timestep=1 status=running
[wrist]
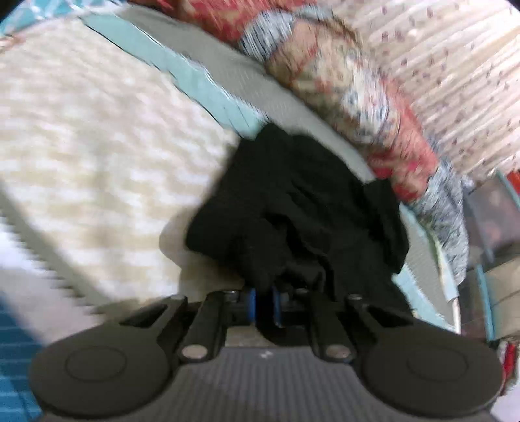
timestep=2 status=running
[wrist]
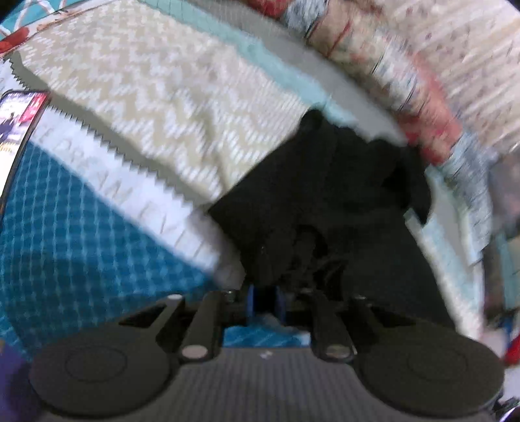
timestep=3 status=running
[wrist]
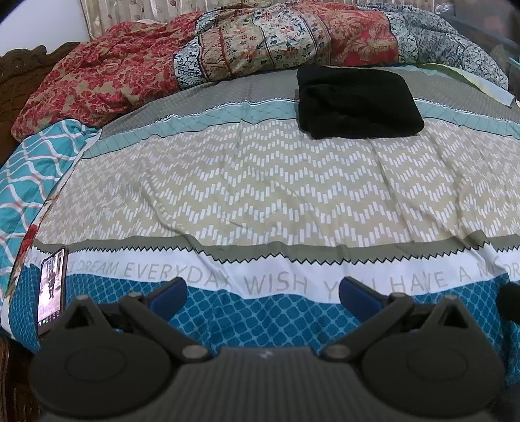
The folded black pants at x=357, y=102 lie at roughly thirty-three centimetres from the camera.
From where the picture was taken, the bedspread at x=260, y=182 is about thirty-one centimetres away.
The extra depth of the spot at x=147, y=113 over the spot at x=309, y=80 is eighteen centimetres.
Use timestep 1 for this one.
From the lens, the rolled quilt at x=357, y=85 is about forty-eight centimetres away.
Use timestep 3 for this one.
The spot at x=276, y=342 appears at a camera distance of nineteen centimetres.
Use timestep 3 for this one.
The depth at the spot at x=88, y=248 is twenty-nine centimetres.
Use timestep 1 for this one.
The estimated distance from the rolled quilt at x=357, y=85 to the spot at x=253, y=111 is thirty-one centimetres.
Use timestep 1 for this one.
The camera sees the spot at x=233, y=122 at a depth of thirty-one centimetres.
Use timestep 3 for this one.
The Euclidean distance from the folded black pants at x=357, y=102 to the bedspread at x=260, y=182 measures twenty-one centimetres.
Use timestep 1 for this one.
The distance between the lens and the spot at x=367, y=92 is fifty centimetres.
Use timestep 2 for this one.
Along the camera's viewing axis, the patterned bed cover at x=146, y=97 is nineteen centimetres out.
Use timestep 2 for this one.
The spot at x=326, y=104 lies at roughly thirty-nine centimetres from the camera.
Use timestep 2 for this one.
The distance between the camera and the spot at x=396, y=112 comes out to fifty-seven centimetres.
